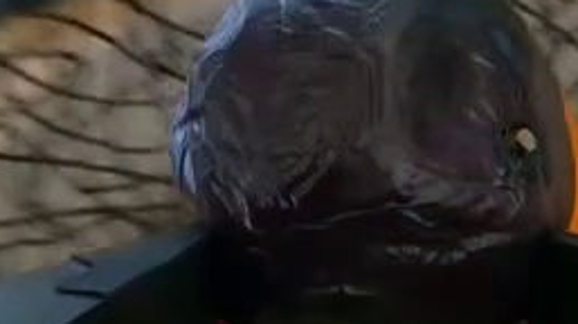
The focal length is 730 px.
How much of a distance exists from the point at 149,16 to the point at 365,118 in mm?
342

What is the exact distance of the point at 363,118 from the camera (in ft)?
0.314

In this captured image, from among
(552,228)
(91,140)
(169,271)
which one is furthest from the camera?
(91,140)

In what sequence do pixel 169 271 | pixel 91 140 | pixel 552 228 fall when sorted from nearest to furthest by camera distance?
1. pixel 169 271
2. pixel 552 228
3. pixel 91 140

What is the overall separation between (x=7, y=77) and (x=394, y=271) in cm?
38.1

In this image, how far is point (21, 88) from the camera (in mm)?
421

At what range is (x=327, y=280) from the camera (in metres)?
0.100

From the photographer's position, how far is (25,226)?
0.361 m

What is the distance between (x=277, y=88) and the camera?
0.329ft

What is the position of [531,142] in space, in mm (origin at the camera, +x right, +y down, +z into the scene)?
(34, -3, 102)

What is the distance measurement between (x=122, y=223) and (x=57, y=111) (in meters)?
0.096

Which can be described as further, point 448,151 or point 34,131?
point 34,131

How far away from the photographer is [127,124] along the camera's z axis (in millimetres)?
386

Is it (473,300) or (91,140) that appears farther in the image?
(91,140)

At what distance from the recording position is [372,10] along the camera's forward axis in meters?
0.100

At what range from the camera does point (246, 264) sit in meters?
0.103

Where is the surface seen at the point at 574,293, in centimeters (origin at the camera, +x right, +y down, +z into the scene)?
(3.8, 1.7, 9.5)

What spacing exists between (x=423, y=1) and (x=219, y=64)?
0.102 feet

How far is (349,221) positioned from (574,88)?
0.902 feet

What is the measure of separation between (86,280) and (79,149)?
1.057 feet

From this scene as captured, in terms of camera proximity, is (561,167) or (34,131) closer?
(561,167)

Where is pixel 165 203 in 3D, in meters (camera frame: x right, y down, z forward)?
(-0.057, 0.019, 0.343)

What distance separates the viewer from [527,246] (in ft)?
0.335
